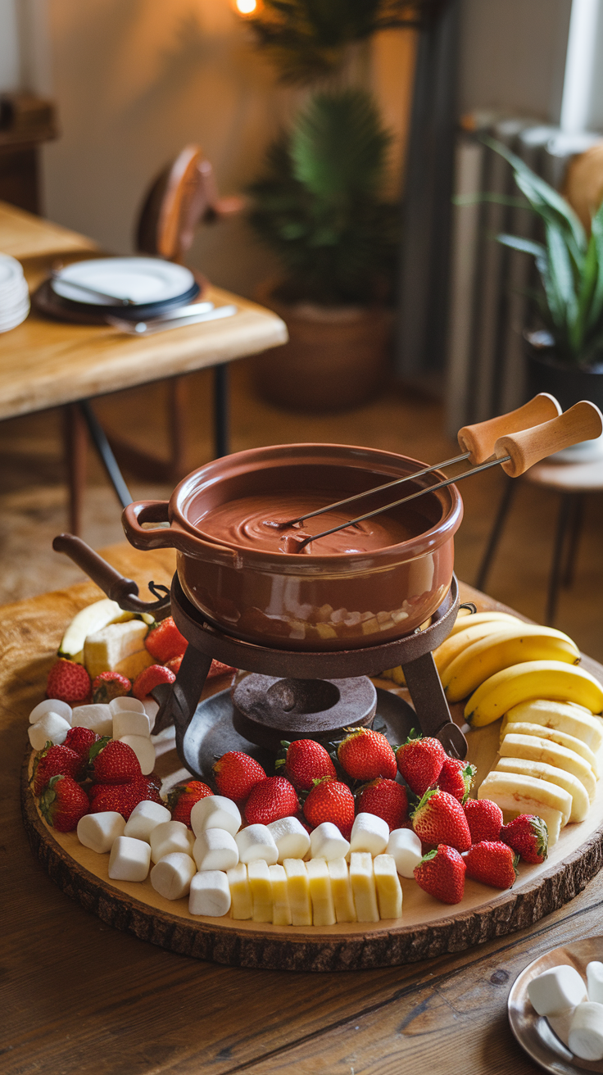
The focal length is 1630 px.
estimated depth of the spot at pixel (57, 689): 1.29 m
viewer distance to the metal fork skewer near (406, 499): 1.11 m
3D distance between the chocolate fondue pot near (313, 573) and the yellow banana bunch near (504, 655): 0.26 m
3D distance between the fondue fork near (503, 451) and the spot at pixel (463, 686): 0.24 m
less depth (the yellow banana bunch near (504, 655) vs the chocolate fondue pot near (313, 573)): The chocolate fondue pot
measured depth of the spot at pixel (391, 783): 1.15 m
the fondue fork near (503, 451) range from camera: 1.13 m
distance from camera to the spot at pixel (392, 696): 1.31 m
